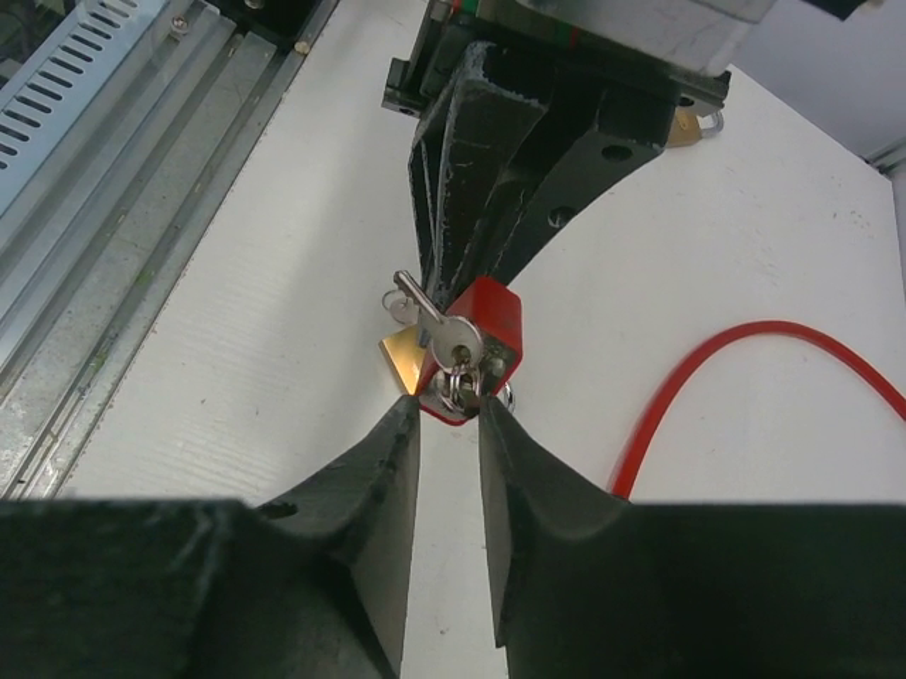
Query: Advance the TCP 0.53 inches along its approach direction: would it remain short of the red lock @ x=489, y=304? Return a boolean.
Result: True
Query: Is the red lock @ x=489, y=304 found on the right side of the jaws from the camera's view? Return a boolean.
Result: True
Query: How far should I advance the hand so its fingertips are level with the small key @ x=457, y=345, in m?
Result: Projected onto the approach axis, the distance from the fingertips to the small key @ x=457, y=345 comes to 0.011 meters.
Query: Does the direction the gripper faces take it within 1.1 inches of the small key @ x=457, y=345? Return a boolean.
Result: True
